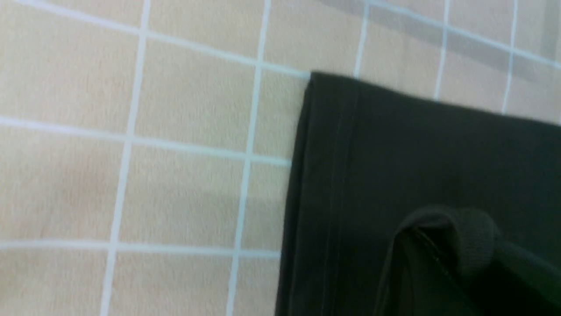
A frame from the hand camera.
Q1. how much deeper in the frame is the spot at [325, 116] than the spot at [133, 207]
Round it.
A1. 0.03 m.

Q2. Measure the T-shirt at [394, 153] to the spot at [125, 127], straight line. Round it.
A2. 0.13 m.

Q3. Please report the distance between the lens and the spot at [125, 127]. Round it.
A3. 0.16 m.

Q4. Estimate depth: the T-shirt at [394, 153]. Round it.
A4. 0.21 m.

Q5. How far away does the spot at [466, 28] sit from the point where this was shot? Round it.
A5. 0.22 m.

Q6. Give me the range from the camera to the spot at [457, 163]. Round it.
A6. 0.22 m.

